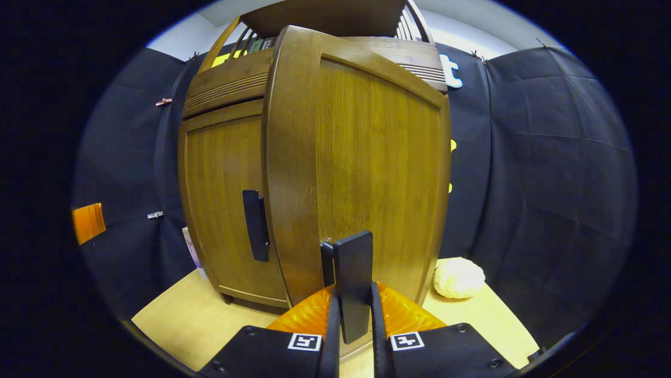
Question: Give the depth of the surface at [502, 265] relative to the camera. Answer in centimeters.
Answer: About 57.7 cm.

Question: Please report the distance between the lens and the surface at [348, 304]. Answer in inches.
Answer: It's about 3.9 in away.

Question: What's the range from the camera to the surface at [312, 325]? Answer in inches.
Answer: Approximately 2.8 in.

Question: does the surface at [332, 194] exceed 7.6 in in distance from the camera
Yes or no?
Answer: No.

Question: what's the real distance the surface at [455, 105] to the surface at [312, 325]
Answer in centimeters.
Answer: Roughly 88.0 cm.

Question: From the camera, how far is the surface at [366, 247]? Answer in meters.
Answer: About 0.108 m.

